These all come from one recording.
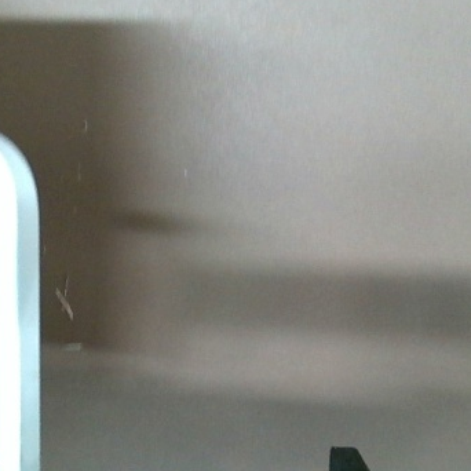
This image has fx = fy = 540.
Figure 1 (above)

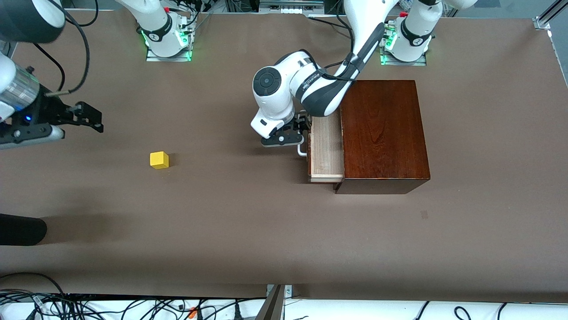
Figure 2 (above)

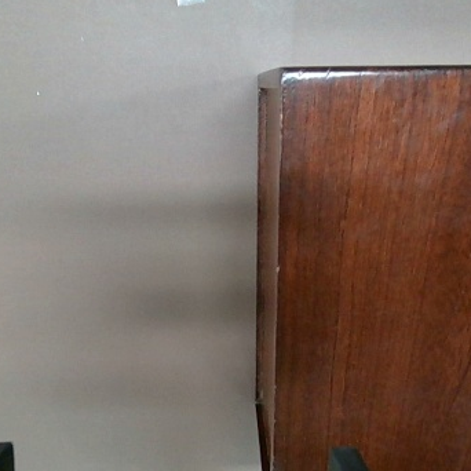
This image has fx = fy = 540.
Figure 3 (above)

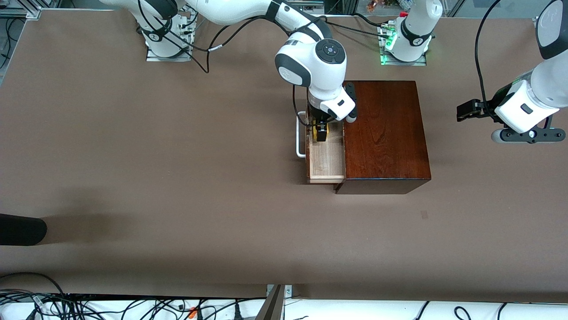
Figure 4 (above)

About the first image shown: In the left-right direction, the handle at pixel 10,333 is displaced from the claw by 3.4 cm left.
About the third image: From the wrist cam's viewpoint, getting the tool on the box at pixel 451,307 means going up.
